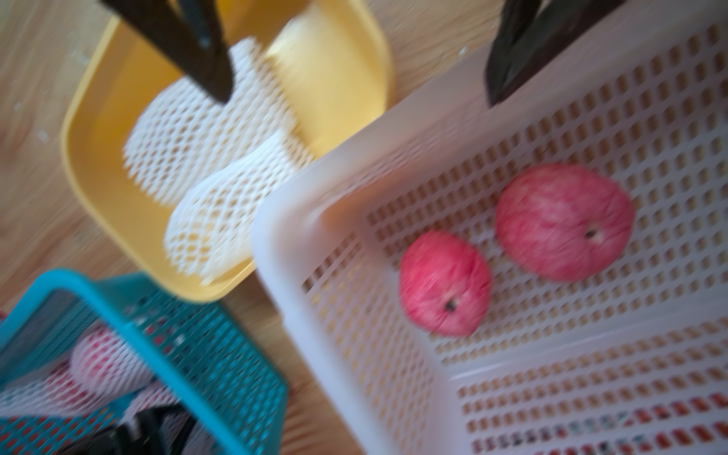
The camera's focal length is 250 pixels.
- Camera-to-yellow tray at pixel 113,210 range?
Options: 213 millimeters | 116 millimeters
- 213 millimeters
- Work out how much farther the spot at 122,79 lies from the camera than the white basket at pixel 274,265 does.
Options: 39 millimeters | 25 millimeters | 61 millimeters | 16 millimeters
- 39 millimeters
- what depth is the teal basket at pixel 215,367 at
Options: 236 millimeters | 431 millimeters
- 236 millimeters
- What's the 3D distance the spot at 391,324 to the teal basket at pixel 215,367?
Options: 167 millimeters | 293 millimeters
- 167 millimeters
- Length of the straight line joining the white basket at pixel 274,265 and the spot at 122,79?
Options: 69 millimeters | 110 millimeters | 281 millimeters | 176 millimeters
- 176 millimeters
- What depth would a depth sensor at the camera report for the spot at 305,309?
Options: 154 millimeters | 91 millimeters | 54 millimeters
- 154 millimeters
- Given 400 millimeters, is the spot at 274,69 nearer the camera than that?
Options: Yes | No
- Yes
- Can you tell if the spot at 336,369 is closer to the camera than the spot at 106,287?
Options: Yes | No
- Yes
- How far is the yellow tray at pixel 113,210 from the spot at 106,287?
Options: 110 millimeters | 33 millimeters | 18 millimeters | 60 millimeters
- 60 millimeters
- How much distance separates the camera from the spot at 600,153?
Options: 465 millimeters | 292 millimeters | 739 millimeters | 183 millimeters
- 183 millimeters
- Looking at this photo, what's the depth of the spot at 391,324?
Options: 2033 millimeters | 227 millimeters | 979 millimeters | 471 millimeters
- 227 millimeters
